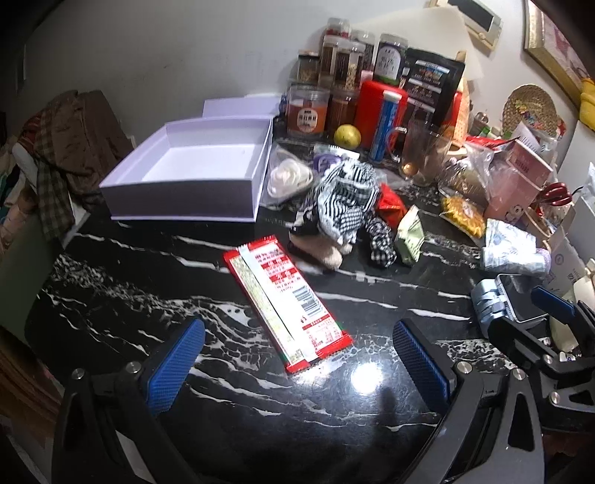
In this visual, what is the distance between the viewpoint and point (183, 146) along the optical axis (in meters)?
0.389

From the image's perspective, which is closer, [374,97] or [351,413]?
[351,413]

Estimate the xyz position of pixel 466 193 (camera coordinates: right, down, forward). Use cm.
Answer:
(31.5, -10.8, 32.8)

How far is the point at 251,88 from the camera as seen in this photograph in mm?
559

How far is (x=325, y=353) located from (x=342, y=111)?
467mm

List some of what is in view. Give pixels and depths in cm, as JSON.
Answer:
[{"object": "table", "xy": [122, 283], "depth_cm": 19.2}, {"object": "white box", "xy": [185, 166], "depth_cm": 34.0}, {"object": "red packet", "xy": [288, 307], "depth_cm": 18.9}]

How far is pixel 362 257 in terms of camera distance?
246 millimetres

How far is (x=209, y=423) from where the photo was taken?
0.126 metres

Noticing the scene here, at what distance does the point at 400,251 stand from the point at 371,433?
0.183m

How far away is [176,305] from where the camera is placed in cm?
18.7

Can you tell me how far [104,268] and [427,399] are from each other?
1.026ft

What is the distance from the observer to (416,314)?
0.666 ft

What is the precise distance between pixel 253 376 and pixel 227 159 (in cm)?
33.6

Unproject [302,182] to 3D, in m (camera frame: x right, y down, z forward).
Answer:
(0.007, -0.086, 0.276)

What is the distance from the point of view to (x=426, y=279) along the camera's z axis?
0.233m

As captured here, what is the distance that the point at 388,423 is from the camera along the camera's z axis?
0.134 m

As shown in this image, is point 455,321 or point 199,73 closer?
point 455,321

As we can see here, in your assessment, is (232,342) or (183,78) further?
(183,78)
